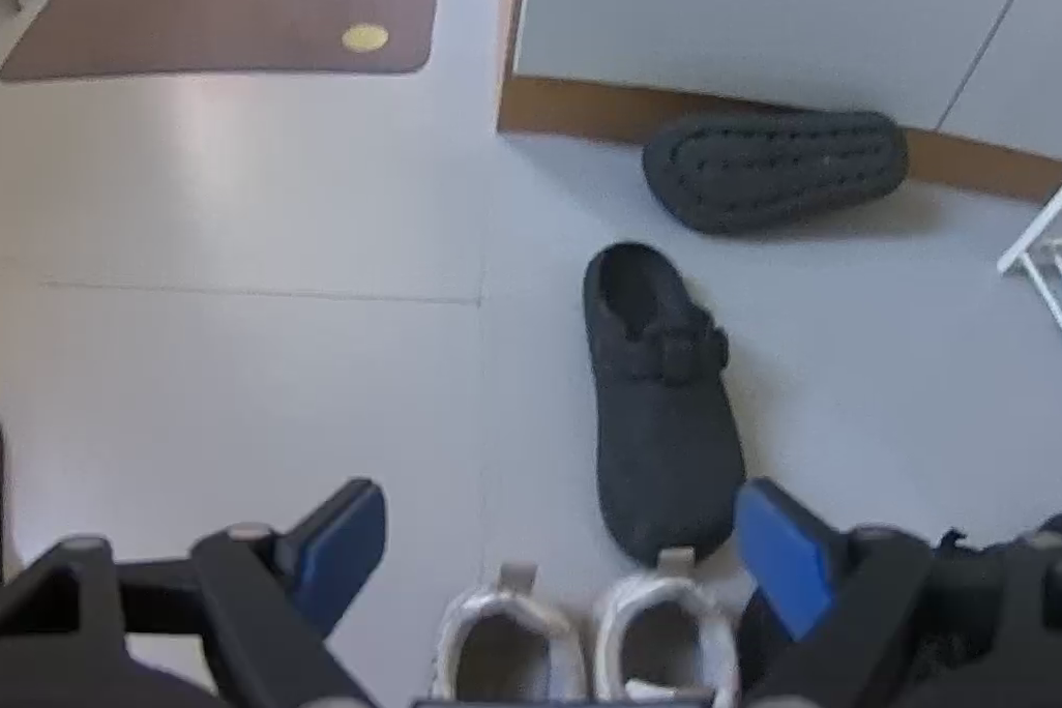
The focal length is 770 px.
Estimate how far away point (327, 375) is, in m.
0.607
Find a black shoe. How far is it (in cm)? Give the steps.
Pixel: (667, 458)
Opposite edges: (598, 407), (727, 398)
Span in the image = sqrt((727 - 598)^2 + (407 - 398)^2) = 129 px
Actual span ≈ 9.9 cm
Distance = focal length * actual span / span in the image = 770 * 9.9 / 129 = 59.1 cm
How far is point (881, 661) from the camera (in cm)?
6.9
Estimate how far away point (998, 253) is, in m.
0.841
